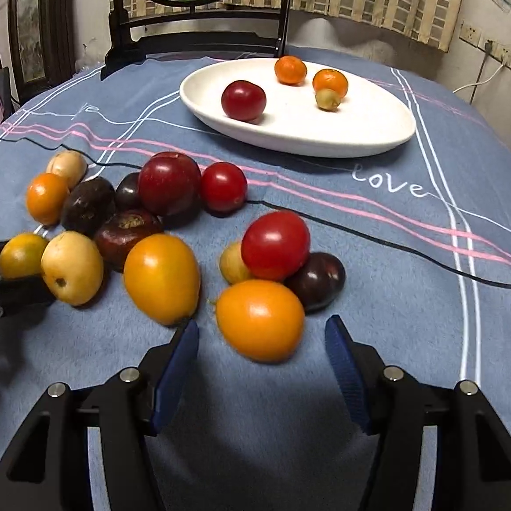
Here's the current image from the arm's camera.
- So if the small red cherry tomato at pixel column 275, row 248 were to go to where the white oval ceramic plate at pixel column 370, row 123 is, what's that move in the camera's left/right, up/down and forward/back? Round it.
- right by 11 centimetres / up by 14 centimetres / forward by 15 centimetres
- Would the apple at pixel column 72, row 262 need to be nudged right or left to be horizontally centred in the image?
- right
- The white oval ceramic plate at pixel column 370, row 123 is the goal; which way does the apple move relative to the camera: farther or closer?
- farther
